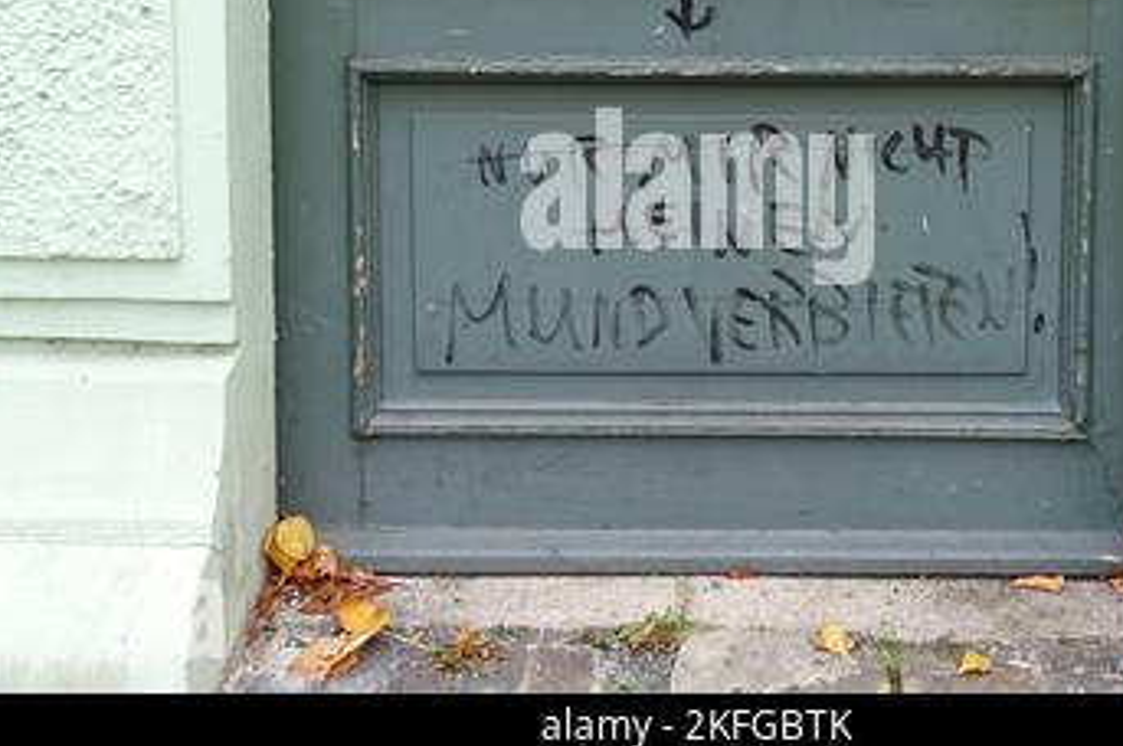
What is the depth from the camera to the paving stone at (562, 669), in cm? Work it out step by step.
Opposite edges: (523, 669), (596, 669)
Physical span parallel to the image plane ≈ 11.1 cm
Apparent span = 596 - 523 = 73 px
Focal length ≈ 2120 px
Depth = focal length * physical span / apparent span = 2120 * 11.1 / 73 = 322.4 cm
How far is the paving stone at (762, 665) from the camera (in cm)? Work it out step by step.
Opposite edges: (673, 663), (856, 662)
Physical span parallel to the image plane ≈ 27.9 cm
Apparent span = sqrt((856 - 673)^2 + (663 - 662)^2) = 183 px
Depth = focal length * physical span / apparent span = 2120 * 27.9 / 183 = 323.2 cm
